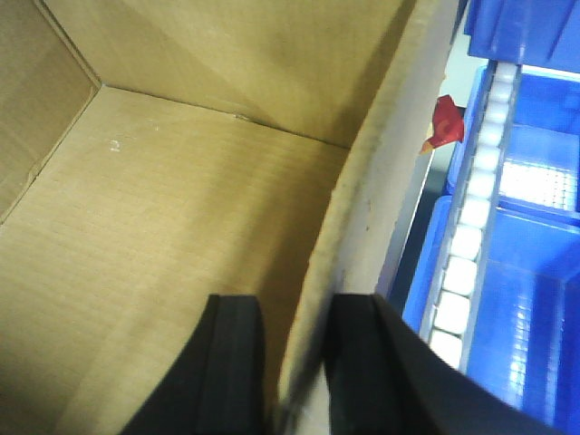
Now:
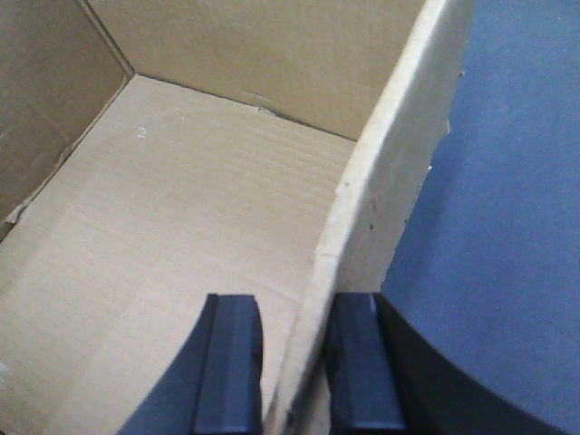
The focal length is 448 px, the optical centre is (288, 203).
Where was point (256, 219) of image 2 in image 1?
[241, 230]
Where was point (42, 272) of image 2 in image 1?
[14, 298]
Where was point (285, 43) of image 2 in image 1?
[263, 48]
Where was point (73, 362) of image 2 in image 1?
[56, 392]
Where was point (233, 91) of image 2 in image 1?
[208, 97]
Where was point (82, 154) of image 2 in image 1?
[49, 169]
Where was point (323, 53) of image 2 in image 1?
[303, 57]
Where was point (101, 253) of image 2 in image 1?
[77, 274]
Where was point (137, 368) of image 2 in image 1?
[125, 394]
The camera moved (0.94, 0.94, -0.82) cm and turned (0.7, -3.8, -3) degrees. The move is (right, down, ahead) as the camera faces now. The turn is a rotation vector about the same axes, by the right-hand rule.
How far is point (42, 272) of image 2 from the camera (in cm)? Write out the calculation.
In image 1: (14, 298)
Lens distortion: small
Without the rotation = (14, 298) rotated by (-0.7, 3.8, 3) degrees = (48, 287)
Parallax in y = 287 - 272 = 15 px
Pixels from centre = 287 - 203 = 84 px
Depth = (focal length × move down - pixels from centre × move ahead) / parallax = (448 × 0.94 - 84 × (-0.82)) / 15 = (421.12 - (-68.88)) / 15 = 490 / 15 = 32.7 cm
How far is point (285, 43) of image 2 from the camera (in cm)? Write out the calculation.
In image 1: (263, 48)
Lens distortion: small
Without the rotation = (263, 48) rotated by (-0.7, 3.8, 3) degrees = (301, 54)
Parallax in x = 301 - 285 = 16 px
Pixels from centre = 301 - 288 = 13 px
Depth = (focal length × move right - pixels from centre × move ahead) / parallax = (448 × 0.94 - 13 × (-0.82)) / 16 = (421.12 - (-10.66)) / 16 = 431.78 / 16 = 27.0 cm
